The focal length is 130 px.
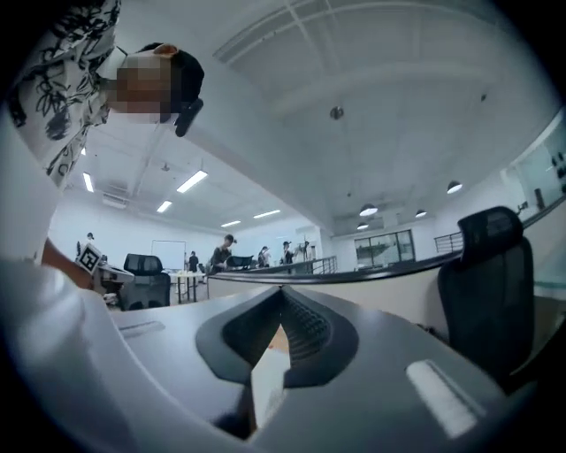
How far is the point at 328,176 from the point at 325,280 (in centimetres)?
404.9

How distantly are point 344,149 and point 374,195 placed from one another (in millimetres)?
3143

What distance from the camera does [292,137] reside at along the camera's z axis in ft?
8.729

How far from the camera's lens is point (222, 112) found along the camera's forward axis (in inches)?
43.89

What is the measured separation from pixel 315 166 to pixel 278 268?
3023mm

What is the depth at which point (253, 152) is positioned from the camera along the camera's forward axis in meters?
1.536

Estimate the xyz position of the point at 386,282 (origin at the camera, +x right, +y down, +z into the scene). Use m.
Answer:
(0.417, 0.248, 0.427)

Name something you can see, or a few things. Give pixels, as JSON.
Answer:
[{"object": "black chair", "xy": [491, 291]}]

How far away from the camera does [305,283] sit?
23.00 inches

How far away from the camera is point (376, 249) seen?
5.293 m

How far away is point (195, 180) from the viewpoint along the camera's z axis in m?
2.657

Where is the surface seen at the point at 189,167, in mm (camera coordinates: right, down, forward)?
(-2658, -1524, 3219)

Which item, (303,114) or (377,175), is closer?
(303,114)

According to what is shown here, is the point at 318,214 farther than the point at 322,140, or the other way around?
the point at 318,214

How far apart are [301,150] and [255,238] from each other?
4480mm

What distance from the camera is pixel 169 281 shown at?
95.7 cm

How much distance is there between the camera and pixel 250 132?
5.034 feet

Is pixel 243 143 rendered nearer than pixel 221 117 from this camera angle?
No
